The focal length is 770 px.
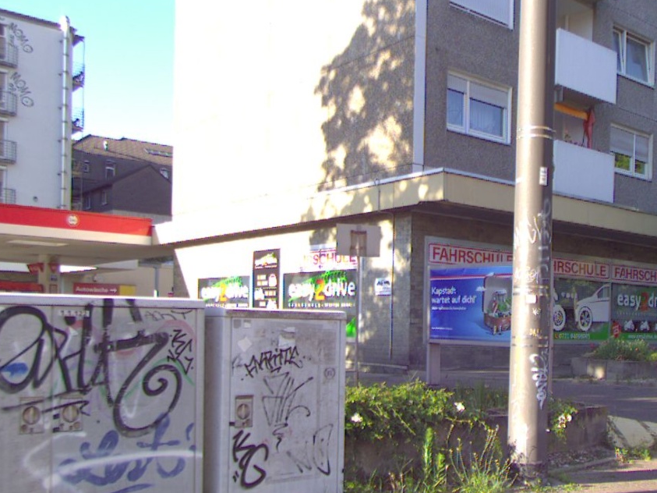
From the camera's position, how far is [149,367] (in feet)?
13.3

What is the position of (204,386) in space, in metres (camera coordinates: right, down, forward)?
(-0.67, 0.73, 4.21)

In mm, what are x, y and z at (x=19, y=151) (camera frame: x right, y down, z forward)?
(-18521, -5363, 48979)

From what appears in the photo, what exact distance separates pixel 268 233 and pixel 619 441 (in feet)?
50.7

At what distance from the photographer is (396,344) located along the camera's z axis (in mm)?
17452

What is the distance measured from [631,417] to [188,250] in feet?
64.3

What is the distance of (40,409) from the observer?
12.4ft

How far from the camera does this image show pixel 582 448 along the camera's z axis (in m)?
7.30

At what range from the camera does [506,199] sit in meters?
17.0

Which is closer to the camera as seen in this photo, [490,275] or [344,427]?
[344,427]

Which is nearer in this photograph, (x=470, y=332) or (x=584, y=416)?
(x=584, y=416)

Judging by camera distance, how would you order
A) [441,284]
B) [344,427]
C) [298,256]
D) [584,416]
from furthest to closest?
[298,256] → [441,284] → [584,416] → [344,427]

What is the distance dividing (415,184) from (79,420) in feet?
43.7

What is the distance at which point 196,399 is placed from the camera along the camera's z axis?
4.17 meters

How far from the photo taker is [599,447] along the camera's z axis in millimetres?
7429

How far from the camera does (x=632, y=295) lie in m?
22.3

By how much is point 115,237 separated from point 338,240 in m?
18.5

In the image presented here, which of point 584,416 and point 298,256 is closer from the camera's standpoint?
point 584,416

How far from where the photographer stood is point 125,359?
4010mm

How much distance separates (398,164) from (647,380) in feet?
23.1

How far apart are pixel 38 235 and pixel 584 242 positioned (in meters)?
17.6

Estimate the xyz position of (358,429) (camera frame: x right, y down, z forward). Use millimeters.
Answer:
(231, 1324, 5729)

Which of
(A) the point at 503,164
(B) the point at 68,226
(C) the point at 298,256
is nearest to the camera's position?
(A) the point at 503,164
